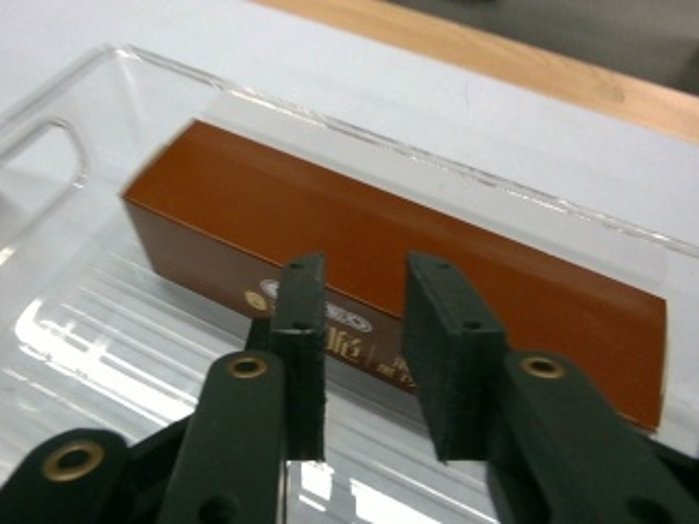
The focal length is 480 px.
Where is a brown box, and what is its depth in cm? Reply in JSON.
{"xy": [237, 208], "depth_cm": 16.6}
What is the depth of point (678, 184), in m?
0.270
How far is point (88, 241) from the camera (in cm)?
22.3
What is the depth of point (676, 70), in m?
1.408
